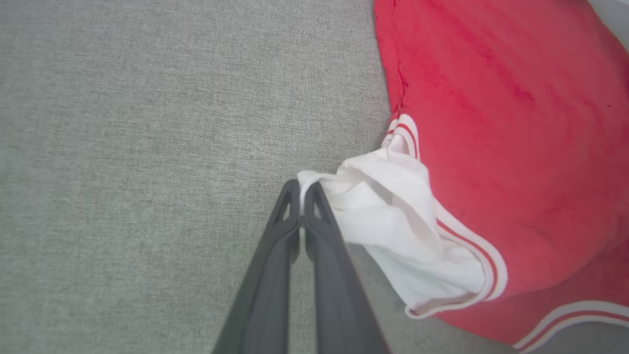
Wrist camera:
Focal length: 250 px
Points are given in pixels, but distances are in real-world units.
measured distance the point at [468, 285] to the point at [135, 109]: 0.20 metres
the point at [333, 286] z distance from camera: 0.06 metres
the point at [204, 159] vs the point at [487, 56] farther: the point at [487, 56]
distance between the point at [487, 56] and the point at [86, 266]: 0.31 metres
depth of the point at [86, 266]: 0.12 metres
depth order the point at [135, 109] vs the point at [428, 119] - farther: the point at [428, 119]
